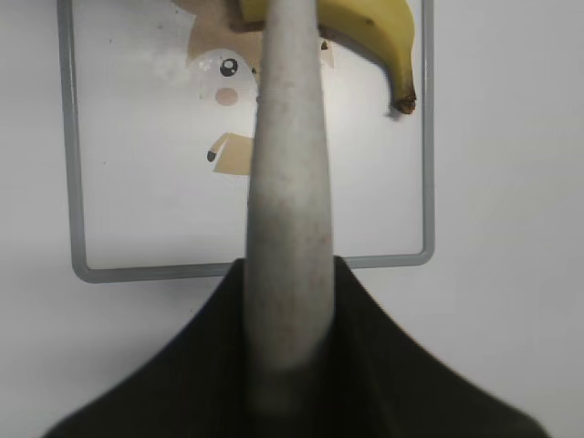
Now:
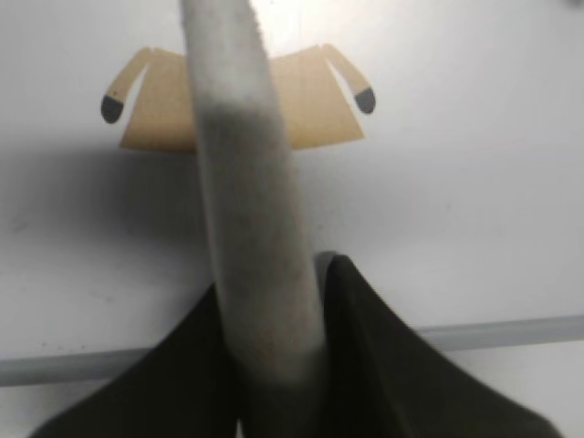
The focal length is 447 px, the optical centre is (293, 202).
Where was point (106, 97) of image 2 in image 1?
[209, 151]
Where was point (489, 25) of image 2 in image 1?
[363, 125]
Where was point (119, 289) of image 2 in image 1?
[207, 235]
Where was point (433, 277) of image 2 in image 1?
[348, 232]
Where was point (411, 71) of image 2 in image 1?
[333, 142]
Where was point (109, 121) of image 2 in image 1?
[209, 161]
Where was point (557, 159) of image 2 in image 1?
[397, 179]
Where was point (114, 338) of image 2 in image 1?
[203, 260]
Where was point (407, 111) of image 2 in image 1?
[332, 158]
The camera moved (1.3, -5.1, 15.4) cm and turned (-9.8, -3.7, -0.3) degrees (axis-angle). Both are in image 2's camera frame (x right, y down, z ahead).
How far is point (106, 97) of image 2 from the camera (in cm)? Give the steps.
In image 1: (209, 151)
Lens distortion: small
Without the rotation = (209, 151) rotated by (9.8, 3.7, 0.3) degrees = (237, 72)
Parallax in x = 237 - 106 = 131 px
Pixels from centre = 237 - 293 = -56 px
Depth = (focal length * move right - pixels from centre * move ahead) / parallax = (447 * 1.3 - (-56) * 15.4) / 131 = (581.1 - (-862.4)) / 131 = 1443.5 / 131 = 11.0 cm
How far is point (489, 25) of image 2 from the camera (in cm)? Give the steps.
In image 1: (363, 125)
Lens distortion: small
Without the rotation = (363, 125) rotated by (9.8, 3.7, 0.3) degrees = (398, 42)
Parallax in x = 398 - 489 = -91 px
Pixels from centre = 398 - 293 = 105 px
Depth = (focal length * move right - pixels from centre * move ahead) / parallax = (447 * 1.3 - 105 * 15.4) / (-91) = (581.1 - 1617) / (-91) = -1035.9 / (-91) = 11.4 cm
